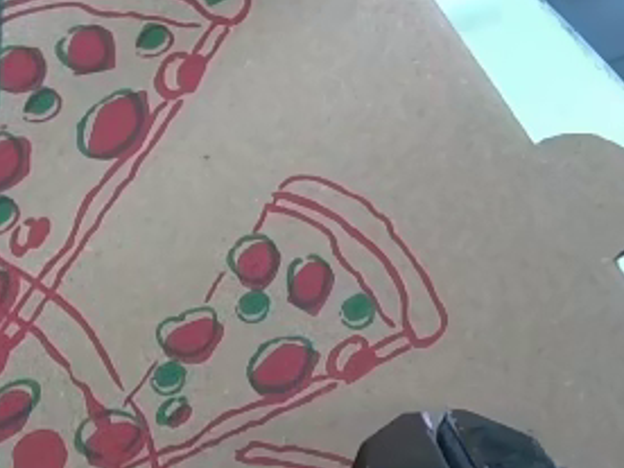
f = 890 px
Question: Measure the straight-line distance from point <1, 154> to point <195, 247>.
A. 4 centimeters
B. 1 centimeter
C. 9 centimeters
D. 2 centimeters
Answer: A. 4 centimeters

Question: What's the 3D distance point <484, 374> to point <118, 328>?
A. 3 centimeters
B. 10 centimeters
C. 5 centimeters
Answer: C. 5 centimeters

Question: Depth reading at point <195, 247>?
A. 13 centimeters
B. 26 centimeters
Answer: A. 13 centimeters

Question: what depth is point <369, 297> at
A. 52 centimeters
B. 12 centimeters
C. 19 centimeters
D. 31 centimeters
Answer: B. 12 centimeters

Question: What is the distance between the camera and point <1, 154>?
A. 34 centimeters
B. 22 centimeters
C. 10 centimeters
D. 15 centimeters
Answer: D. 15 centimeters

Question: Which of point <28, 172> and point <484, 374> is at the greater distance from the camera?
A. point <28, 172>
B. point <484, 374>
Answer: A. point <28, 172>

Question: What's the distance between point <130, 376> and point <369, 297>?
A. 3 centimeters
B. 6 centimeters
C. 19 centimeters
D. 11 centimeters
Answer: A. 3 centimeters

